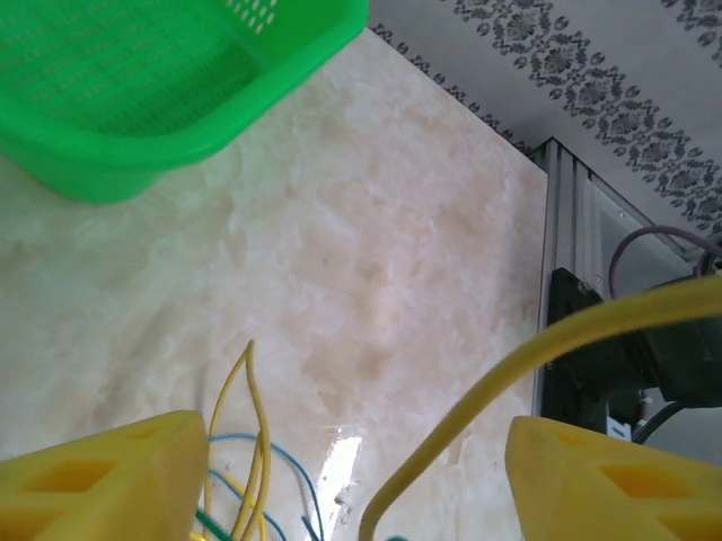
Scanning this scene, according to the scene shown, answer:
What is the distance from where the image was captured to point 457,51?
1.730 feet

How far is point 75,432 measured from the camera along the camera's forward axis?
0.671 ft

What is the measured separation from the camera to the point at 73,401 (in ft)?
0.685

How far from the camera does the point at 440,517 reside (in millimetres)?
281

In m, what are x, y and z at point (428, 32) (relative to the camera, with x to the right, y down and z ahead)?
(0.088, -0.287, 0.521)

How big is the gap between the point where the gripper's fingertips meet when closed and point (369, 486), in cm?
19.6

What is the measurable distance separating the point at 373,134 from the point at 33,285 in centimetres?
28.4

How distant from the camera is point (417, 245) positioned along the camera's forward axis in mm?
370

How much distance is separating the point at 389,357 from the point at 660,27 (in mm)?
448

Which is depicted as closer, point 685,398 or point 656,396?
point 685,398

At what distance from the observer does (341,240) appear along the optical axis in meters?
0.330

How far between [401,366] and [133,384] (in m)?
0.170

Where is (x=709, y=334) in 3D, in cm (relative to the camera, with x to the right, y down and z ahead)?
(23.3, 3.9, 28.8)

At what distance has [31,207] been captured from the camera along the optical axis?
232 millimetres

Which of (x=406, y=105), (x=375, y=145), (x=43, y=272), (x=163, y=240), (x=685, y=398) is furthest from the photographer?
(x=406, y=105)

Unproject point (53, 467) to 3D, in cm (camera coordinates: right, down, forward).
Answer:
(-4.8, 3.1, 7.0)

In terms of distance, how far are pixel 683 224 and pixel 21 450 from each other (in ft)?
2.479

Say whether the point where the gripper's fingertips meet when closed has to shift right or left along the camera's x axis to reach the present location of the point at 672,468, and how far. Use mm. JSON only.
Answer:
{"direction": "right", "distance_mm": 49}

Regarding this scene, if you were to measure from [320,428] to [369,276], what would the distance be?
0.116 meters

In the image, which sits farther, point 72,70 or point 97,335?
point 72,70

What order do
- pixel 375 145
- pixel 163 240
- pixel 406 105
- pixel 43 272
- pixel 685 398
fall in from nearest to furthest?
1. pixel 43 272
2. pixel 163 240
3. pixel 685 398
4. pixel 375 145
5. pixel 406 105

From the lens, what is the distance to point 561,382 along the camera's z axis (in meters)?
0.380

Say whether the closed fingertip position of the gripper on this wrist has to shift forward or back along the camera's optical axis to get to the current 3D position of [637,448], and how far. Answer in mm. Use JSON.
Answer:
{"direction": "back", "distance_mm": 19}

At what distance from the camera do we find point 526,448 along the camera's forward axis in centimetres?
8.6

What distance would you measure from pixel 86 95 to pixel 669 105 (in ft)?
1.911

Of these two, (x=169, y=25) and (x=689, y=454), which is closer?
(x=169, y=25)

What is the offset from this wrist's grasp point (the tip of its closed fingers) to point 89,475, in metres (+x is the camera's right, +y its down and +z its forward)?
(-0.044, -0.001, -0.021)
